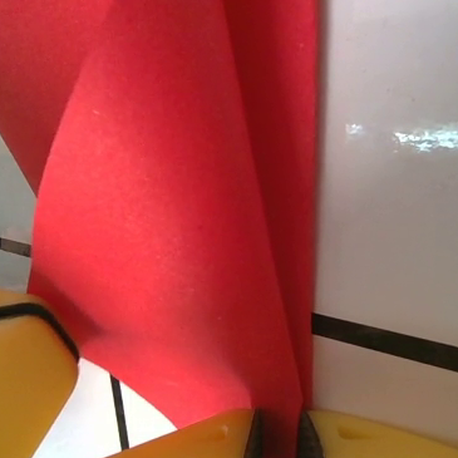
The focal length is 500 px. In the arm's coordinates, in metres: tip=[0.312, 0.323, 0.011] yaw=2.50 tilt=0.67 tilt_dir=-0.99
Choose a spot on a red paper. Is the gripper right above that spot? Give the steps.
Red paper: pixel (172, 49)
Going straight down, the gripper lands at: (285, 431)
Error right in the image: about -0.008 m
Error up in the image: about 0.066 m
Image right, in the arm's axes = (cos(yaw), sin(yaw)) = (cos(2.50), sin(2.50)) = (-0.801, 0.598)
Image up, in the arm's axes = (-sin(yaw), cos(yaw)) = (-0.598, -0.801)
Move = error right * image right + error up * image up = -0.008 * (-0.801, 0.598) + 0.066 * (-0.598, -0.801) = (-0.033, -0.058) m
Goal = tip + move = (0.312, 0.323) + (-0.033, -0.058) = (0.279, 0.265) m
Length of the move = sqrt((-0.033)^2 + (-0.058)^2) = 0.067 m
Lined up (within 0.02 m)? 0.067 >= 0.02, so no
